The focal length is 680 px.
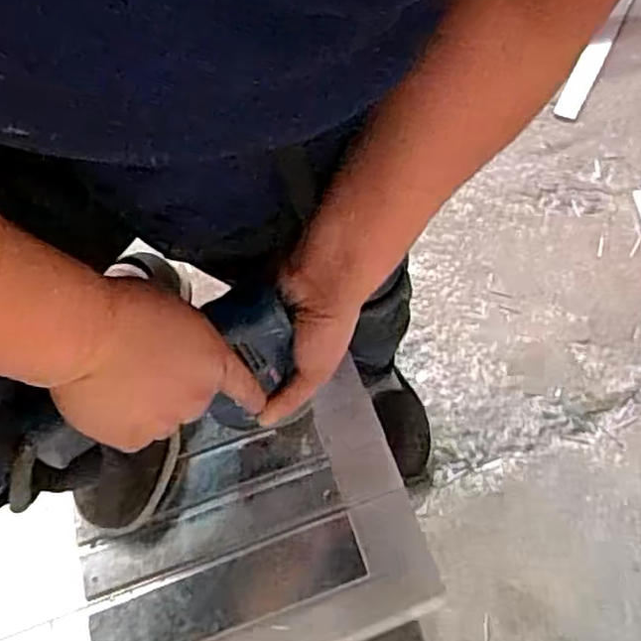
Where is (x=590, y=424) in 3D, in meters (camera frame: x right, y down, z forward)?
(0.481, 0.184, 1.201)

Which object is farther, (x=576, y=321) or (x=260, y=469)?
(x=576, y=321)

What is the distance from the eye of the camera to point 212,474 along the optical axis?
67.8 centimetres

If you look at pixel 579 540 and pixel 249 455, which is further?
pixel 579 540

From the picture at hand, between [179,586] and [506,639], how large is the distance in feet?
2.23

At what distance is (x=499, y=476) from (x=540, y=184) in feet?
2.15

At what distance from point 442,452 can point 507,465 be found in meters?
0.12

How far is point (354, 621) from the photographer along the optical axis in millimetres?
634

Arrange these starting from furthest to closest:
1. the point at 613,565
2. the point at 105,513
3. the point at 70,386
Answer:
the point at 613,565 > the point at 105,513 > the point at 70,386

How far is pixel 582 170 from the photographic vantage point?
1.49 m

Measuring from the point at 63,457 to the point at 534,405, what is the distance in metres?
0.98

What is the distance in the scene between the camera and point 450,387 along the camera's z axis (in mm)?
1268

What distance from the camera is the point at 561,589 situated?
1.13 metres

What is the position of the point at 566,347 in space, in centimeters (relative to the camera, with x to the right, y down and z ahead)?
(47.0, 5.2, 128.9)

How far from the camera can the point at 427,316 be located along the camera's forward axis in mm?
1339

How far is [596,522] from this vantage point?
1.16 meters

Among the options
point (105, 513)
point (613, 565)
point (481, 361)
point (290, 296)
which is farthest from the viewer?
point (481, 361)

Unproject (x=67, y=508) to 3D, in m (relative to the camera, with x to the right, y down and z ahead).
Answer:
(-0.245, 0.183, 0.687)

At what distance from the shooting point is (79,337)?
360 mm

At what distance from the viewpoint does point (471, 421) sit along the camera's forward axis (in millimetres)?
1236

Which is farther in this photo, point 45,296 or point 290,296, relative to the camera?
point 290,296

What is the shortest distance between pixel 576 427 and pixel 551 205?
19.76 inches

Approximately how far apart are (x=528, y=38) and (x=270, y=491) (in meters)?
0.47
